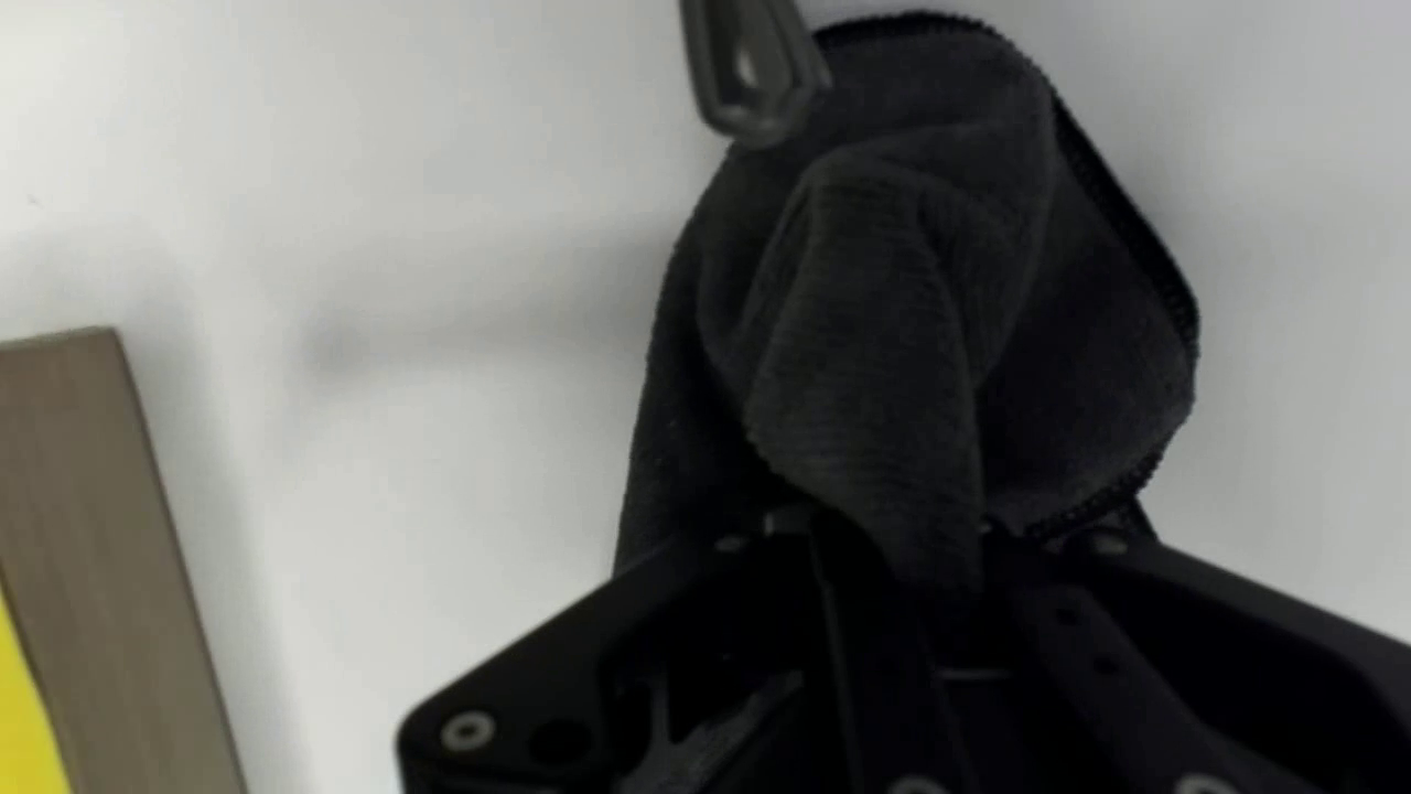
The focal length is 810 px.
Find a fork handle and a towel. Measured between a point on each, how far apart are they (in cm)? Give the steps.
Fork handle: pixel (760, 72), depth ≈ 11.6 cm
Towel: pixel (871, 364), depth ≈ 11.5 cm
Gap across the image ≈ 4.5 cm
Depth gap = 11.6 − 11.5 = 0.1 cm
Straight-line distance = √(gap across the image² + depth gap²) = √(4.5² + 0.1²) = 4.5 cm
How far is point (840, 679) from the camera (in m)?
0.09
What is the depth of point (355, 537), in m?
0.18
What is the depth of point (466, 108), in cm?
16.7
